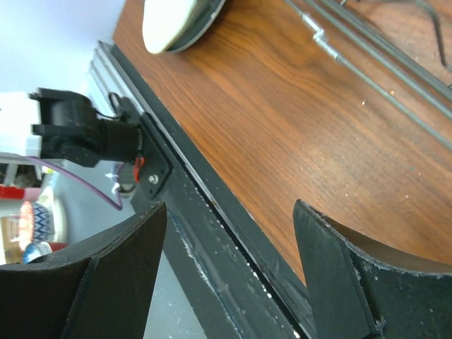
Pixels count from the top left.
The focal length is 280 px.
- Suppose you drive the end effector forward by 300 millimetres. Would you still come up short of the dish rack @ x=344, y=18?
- nope
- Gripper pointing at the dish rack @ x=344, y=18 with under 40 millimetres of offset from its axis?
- nope
